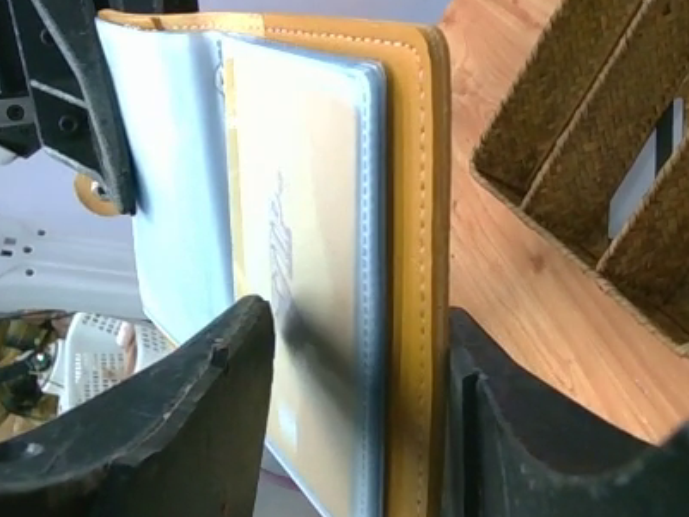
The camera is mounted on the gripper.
What distance is point x=411, y=35 from the camera at?
=> 10.5 cm.
Point x=174, y=428 is how far from the camera?
=> I'd estimate 8.7 cm.
So is point x=133, y=407 further from the camera than 20 cm, would you say?
=> No
Let me know whether point x=392, y=431 is farther from the camera than 20 cm.
=> No
What's the distance to point x=481, y=430 from the camera position?
=> Estimated at 8.3 cm.
Compute the depth of point x=232, y=124 in camera coordinates.
=> About 16.0 cm from the camera.
Depth estimate for point x=91, y=18, please.
=> 21.8 cm from the camera.
